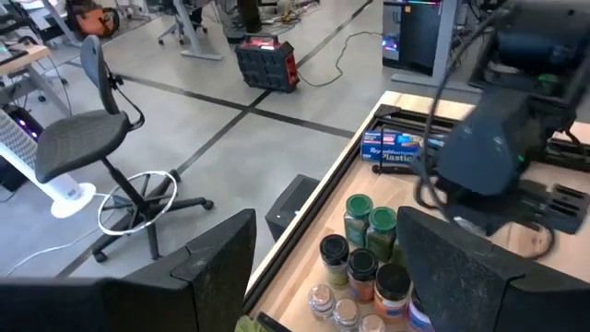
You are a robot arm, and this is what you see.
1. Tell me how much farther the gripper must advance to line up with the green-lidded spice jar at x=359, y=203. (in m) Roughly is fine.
0.34 m
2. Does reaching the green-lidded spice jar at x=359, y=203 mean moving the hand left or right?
right
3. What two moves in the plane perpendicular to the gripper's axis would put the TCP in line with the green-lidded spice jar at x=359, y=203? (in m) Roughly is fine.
right 0.09 m, down 0.17 m
